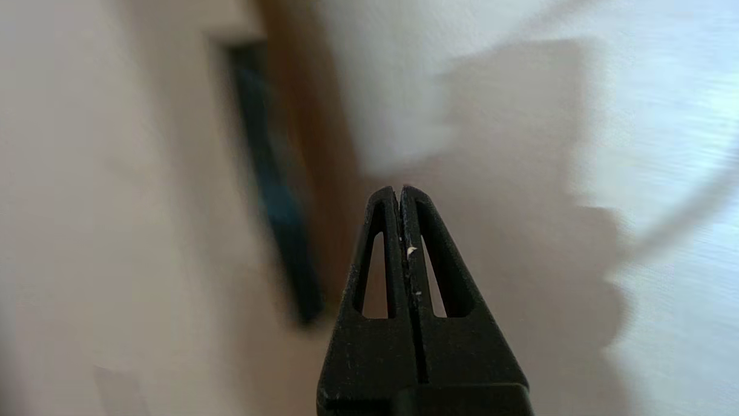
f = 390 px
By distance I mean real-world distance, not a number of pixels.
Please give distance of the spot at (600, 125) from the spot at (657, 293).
Around 8.2 centimetres, point to point.
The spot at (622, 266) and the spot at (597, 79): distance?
8.8 centimetres or so.
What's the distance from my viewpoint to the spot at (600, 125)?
Depth: 17.8 centimetres.
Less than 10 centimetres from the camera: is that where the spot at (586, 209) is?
No.
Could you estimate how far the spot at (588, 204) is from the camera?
Close to 18.8 centimetres.
